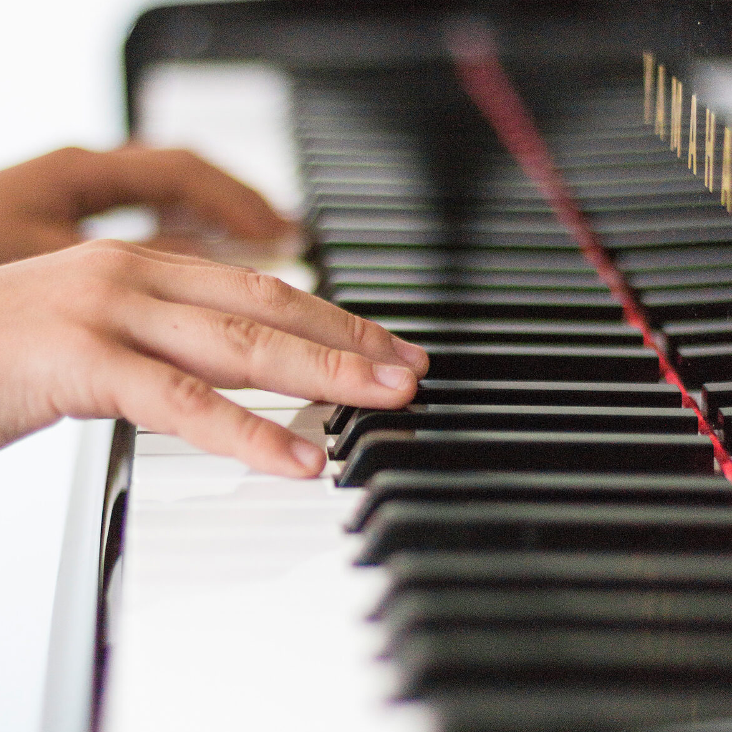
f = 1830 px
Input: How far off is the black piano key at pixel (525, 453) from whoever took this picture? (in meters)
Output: 0.468
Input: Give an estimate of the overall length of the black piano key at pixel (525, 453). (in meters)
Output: 0.092
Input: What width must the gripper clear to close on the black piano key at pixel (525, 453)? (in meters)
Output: 0.010
